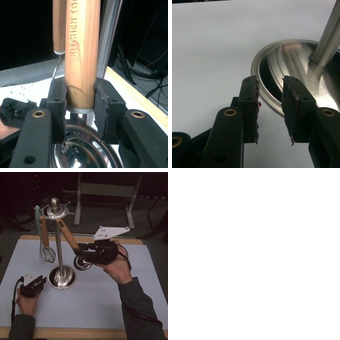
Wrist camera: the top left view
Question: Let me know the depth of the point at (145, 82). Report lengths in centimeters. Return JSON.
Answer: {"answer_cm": 160.0}

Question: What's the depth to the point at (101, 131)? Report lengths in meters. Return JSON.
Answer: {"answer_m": 0.085}

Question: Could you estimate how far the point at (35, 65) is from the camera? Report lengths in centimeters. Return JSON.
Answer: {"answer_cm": 156.4}

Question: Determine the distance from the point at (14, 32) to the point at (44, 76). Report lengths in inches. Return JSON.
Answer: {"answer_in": 19.6}

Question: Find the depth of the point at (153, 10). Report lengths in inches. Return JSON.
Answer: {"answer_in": 48.8}

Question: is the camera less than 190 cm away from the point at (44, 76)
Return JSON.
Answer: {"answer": true}

